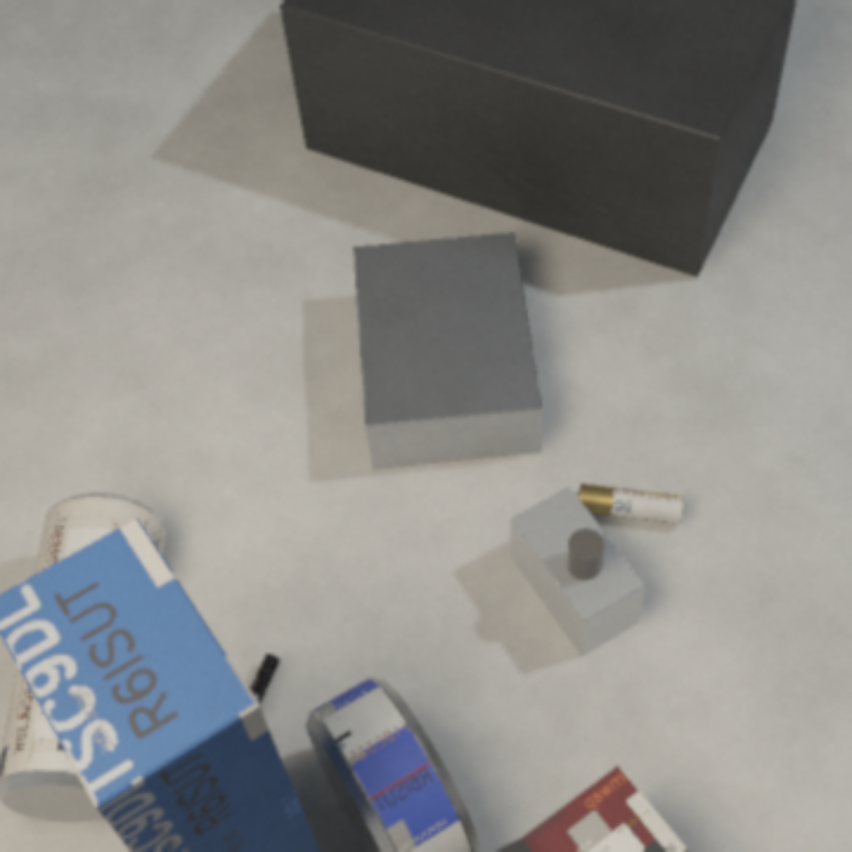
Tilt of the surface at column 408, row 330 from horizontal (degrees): 0
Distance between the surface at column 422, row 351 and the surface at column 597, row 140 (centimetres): 14
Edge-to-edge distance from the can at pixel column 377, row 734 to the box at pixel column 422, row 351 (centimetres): 13
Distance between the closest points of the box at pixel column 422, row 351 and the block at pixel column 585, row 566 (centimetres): 4
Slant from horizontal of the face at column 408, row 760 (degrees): 12
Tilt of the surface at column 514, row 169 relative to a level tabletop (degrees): 90
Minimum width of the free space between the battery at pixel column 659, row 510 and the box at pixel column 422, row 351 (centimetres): 3
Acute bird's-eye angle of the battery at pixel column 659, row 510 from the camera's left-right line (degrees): 10
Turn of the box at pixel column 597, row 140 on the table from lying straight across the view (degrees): 26
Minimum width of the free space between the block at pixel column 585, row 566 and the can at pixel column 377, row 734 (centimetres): 9
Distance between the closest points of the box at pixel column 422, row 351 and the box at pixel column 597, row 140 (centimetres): 4
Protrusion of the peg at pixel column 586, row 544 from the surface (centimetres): 2
